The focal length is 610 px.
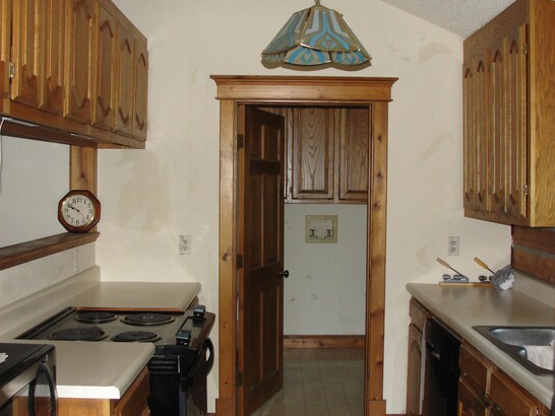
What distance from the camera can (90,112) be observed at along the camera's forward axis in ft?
8.47

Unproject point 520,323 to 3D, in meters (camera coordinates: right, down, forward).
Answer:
(1.07, 0.51, 2.67)

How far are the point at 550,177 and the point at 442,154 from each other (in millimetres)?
1114

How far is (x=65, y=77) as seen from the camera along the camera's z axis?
2271 mm

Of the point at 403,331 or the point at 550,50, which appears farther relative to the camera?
the point at 403,331

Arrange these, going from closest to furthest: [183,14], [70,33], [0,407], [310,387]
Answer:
[0,407] < [70,33] < [183,14] < [310,387]

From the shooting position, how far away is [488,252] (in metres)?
3.67

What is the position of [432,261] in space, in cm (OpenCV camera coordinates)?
(93, 32, 367)

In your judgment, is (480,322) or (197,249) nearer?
(480,322)

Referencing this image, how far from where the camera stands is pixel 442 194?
3.65 m

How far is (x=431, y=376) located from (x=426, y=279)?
0.75m

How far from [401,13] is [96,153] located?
1972mm

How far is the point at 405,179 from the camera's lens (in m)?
3.64

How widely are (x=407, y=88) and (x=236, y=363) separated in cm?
195

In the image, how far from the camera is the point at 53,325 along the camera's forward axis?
8.54 ft

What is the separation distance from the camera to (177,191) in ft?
11.8

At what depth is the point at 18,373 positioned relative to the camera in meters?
1.39

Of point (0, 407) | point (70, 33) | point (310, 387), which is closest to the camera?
point (0, 407)

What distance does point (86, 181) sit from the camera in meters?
3.50

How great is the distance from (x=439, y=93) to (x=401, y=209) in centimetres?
72

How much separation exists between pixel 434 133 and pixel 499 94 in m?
0.73

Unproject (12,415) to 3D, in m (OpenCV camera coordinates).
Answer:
(-0.61, 0.48, 1.38)

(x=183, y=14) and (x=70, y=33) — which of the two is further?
(x=183, y=14)
